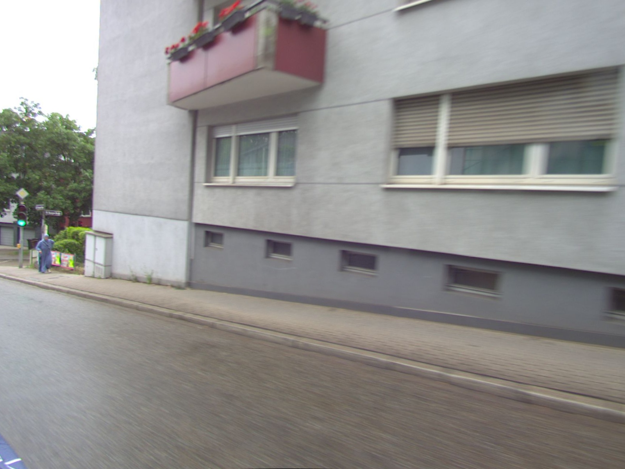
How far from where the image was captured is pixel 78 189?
1169 inches

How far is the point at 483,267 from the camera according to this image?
5.83 m

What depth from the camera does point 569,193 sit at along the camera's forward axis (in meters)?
5.03

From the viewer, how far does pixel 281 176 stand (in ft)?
26.9

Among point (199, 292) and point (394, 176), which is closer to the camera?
point (394, 176)

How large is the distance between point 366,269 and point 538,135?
128 inches

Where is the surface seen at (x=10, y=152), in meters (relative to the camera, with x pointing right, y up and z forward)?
(-23.80, 6.27, 29.37)

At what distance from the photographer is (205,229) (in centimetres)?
962

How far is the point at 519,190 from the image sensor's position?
210 inches

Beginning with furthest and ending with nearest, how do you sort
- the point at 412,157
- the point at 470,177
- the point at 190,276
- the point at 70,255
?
the point at 70,255 → the point at 190,276 → the point at 412,157 → the point at 470,177

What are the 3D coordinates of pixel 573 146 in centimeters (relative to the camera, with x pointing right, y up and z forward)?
(340, 112, 531)

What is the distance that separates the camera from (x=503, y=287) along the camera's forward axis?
235 inches

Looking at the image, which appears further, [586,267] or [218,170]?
[218,170]

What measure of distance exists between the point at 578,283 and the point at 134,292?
909cm

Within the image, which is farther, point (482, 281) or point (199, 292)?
point (199, 292)

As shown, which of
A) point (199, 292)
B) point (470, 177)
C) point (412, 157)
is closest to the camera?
point (470, 177)

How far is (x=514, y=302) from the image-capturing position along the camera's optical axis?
544cm

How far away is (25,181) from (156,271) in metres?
32.3

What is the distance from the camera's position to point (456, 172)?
600 centimetres

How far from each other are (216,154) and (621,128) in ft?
25.4

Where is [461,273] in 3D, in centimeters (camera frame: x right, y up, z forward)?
(233, -59, 628)

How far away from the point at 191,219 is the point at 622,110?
8.55 metres

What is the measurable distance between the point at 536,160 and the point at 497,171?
48 cm
